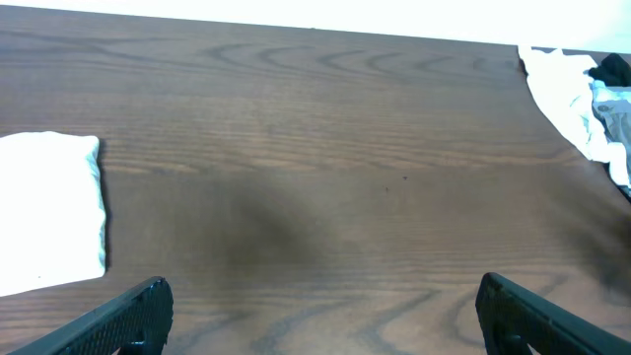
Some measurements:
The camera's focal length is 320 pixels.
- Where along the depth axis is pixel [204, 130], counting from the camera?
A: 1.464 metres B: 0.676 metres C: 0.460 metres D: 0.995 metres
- C
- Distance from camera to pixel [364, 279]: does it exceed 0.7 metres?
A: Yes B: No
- B
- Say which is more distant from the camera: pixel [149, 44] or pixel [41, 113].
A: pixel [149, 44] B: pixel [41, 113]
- A
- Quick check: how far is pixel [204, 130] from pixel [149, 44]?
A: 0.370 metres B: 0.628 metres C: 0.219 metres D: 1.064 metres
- C
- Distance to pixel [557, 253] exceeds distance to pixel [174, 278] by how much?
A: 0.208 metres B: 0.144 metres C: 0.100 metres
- C
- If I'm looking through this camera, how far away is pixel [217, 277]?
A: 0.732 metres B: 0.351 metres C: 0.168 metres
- B
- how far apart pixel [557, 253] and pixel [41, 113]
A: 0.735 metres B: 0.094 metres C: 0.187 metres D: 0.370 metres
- A
